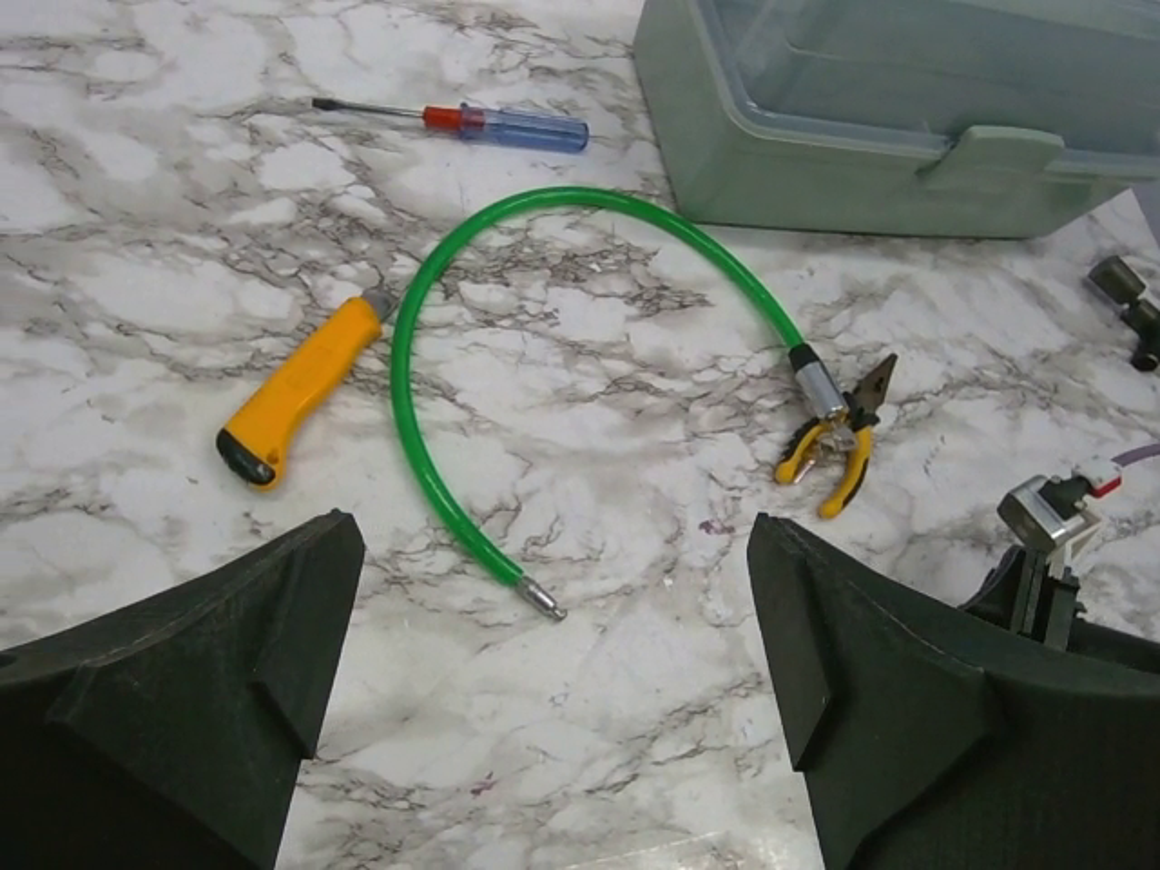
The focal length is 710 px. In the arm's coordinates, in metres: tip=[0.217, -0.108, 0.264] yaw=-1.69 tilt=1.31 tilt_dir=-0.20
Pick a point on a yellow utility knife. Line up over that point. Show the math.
Yellow utility knife: at (256, 439)
Spot straight below the gripper: (427, 670)
Error right in the picture ≈ -0.098 m
Error up in the picture ≈ 0.107 m
Picture right, in the arm's axes = (cos(yaw), sin(yaw)) = (cos(-1.69), sin(-1.69)) = (-0.119, -0.993)
Picture up, in the arm's axes = (-sin(yaw), cos(yaw)) = (0.993, -0.119)
Move = error right × picture right + error up × picture up = -0.098 × (-0.119, -0.993) + 0.107 × (0.993, -0.119) = (0.118, 0.085) m
Target = tip + move = (0.217, -0.108) + (0.118, 0.085) = (0.335, -0.023) m
Length of the move = √(0.118² + 0.085²) = 0.145 m
Lined up before the move (within 0.02 m)? 0.145 ≥ 0.02, so no
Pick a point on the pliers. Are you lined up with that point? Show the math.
Pliers: at (847, 430)
Spot straight below the gripper: (427, 670)
Error right in the picture ≈ 0.266 m
Error up in the picture ≈ 0.163 m
Picture right, in the arm's axes = (cos(yaw), sin(yaw)) = (cos(-1.69), sin(-1.69)) = (-0.119, -0.993)
Picture up, in the arm's axes = (-sin(yaw), cos(yaw)) = (0.993, -0.119)
Move = error right × picture right + error up × picture up = 0.266 × (-0.119, -0.993) + 0.163 × (0.993, -0.119) = (0.130, -0.284) m
Target = tip + move = (0.217, -0.108) + (0.130, -0.284) = (0.347, -0.392) m
Length of the move = √(0.130² + (-0.284)²) = 0.312 m
Lined up (within 0.02 m)? 0.312 ≥ 0.02, so no
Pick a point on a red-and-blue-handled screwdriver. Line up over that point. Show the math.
Red-and-blue-handled screwdriver: at (490, 125)
Spot straight below the gripper: (427, 670)
Error right in the picture ≈ 0.009 m
Error up in the picture ≈ 0.370 m
Picture right, in the arm's axes = (cos(yaw), sin(yaw)) = (cos(-1.69), sin(-1.69)) = (-0.119, -0.993)
Picture up, in the arm's axes = (-sin(yaw), cos(yaw)) = (0.993, -0.119)
Move = error right × picture right + error up × picture up = 0.009 × (-0.119, -0.993) + 0.370 × (0.993, -0.119) = (0.366, -0.053) m
Target = tip + move = (0.217, -0.108) + (0.366, -0.053) = (0.583, -0.161) m
Length of the move = √(0.366² + (-0.053)²) = 0.370 m
Lined up before the move (within 0.02 m)? 0.370 ≥ 0.02, so no
